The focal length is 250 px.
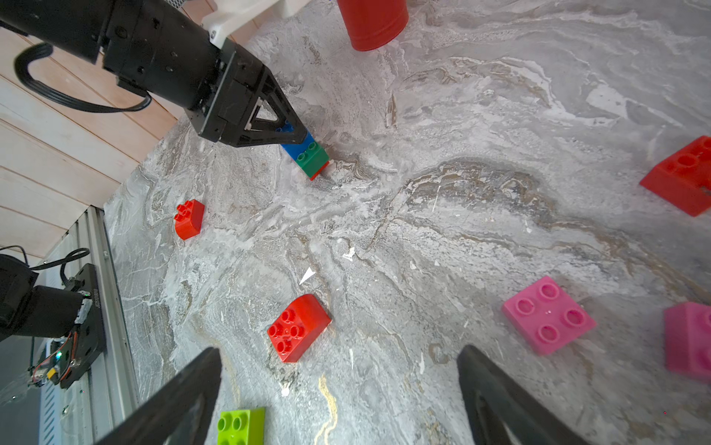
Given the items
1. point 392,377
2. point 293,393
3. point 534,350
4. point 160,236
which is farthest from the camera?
point 160,236

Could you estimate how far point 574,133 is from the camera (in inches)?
8.08

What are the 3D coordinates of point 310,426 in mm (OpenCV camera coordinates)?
(-25, 153, 197)

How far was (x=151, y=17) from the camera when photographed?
0.151 m

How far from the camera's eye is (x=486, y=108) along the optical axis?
251 millimetres

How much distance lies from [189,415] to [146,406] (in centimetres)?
1.6

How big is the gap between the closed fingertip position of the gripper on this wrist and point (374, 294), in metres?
0.129

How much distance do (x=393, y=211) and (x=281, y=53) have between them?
0.445 meters

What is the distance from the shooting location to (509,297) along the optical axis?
0.177 metres

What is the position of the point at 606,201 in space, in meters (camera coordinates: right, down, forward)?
(0.189, -0.012, 0.177)

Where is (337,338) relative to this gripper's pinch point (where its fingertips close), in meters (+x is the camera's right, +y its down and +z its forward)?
(-0.004, 0.046, 0.123)

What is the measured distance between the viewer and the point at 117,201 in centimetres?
55.0

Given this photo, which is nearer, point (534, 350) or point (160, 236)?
point (534, 350)

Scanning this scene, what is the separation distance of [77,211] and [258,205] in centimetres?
54.5

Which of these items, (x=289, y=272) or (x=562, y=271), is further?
(x=289, y=272)

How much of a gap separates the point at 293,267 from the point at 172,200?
316 millimetres

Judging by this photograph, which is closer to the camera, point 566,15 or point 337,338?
point 337,338

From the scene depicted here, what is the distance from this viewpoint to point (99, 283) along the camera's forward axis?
0.404 m

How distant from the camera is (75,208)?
1.851 feet

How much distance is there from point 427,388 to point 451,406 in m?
0.017

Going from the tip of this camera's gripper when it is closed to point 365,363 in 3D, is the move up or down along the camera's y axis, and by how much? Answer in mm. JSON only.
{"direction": "down", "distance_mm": 57}

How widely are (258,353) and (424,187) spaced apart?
0.223m

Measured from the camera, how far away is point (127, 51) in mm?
156

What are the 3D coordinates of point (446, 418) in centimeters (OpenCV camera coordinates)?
(7.0, 12.3, 16.4)

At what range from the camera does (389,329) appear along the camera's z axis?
0.664 ft

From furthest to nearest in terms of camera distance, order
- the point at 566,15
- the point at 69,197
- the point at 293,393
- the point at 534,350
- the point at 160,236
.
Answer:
the point at 69,197 > the point at 160,236 > the point at 566,15 > the point at 293,393 > the point at 534,350

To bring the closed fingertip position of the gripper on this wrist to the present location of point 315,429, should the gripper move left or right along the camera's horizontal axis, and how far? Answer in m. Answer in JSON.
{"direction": "left", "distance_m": 0.021}
